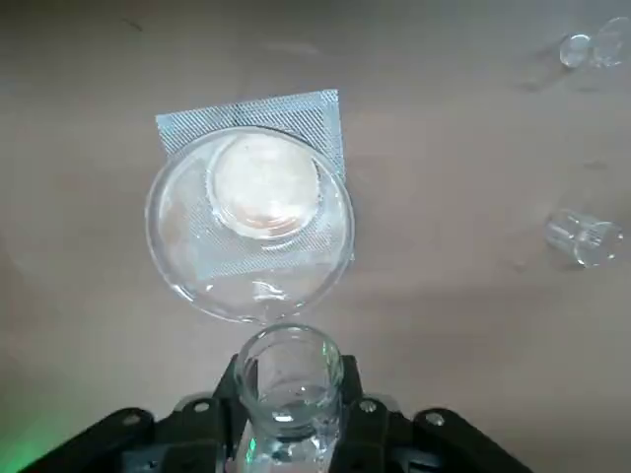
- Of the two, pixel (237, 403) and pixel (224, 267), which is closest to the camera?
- pixel (237, 403)
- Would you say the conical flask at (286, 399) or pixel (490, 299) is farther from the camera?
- pixel (490, 299)
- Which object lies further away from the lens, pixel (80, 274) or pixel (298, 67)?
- pixel (80, 274)
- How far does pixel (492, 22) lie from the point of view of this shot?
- 37.2 cm
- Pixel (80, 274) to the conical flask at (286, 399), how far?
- 40.0 cm
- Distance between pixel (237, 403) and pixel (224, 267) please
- 18.9 cm
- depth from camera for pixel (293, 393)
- 12.6 cm
